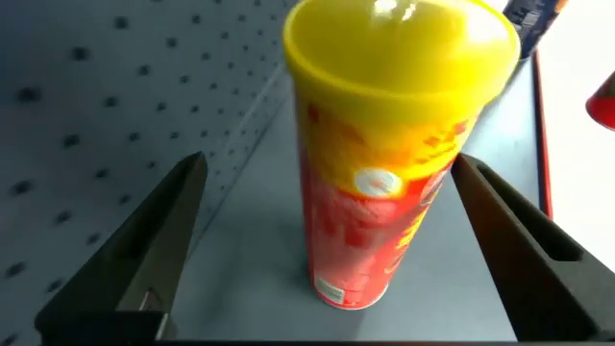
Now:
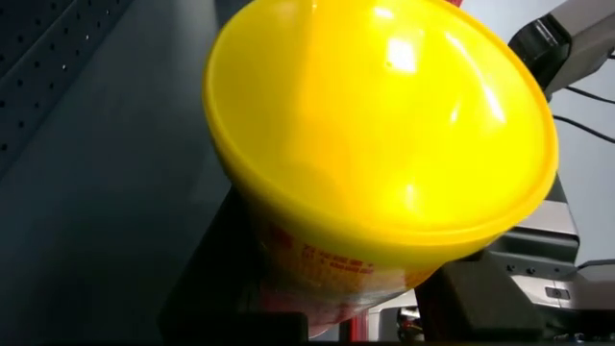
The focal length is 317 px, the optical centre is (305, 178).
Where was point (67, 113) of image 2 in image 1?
[276, 144]
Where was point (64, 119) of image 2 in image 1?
[274, 149]
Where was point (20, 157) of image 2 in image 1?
[243, 179]
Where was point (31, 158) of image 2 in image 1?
[251, 181]
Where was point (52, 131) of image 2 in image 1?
[265, 158]
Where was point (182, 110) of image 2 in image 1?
hidden
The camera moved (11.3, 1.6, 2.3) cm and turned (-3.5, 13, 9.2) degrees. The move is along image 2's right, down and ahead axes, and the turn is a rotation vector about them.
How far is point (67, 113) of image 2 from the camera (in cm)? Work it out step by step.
In image 1: (276, 144)
Lens distortion: small
Corrected for the turn = (276, 144) rotated by (3.5, -13, -9.2) degrees = (193, 133)
Shift in x = 193 - 67 = 126 px
Pixels from centre = 193 - 305 = -112 px
Depth = (focal length * move right - pixels from centre * move ahead) / shift = (317 * 11.3 - (-112) * 2.3) / 126 = (3582.1 - (-257.6)) / 126 = 3839.7 / 126 = 30.5 cm
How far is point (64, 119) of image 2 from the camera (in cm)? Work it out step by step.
In image 1: (274, 149)
Lens distortion: small
Corrected for the turn = (274, 149) rotated by (3.5, -13, -9.2) degrees = (192, 139)
Shift in x = 192 - 64 = 128 px
Pixels from centre = 192 - 305 = -113 px
Depth = (focal length * move right - pixels from centre * move ahead) / shift = (317 * 11.3 - (-113) * 2.3) / 128 = (3582.1 - (-259.9)) / 128 = 3842 / 128 = 30.0 cm
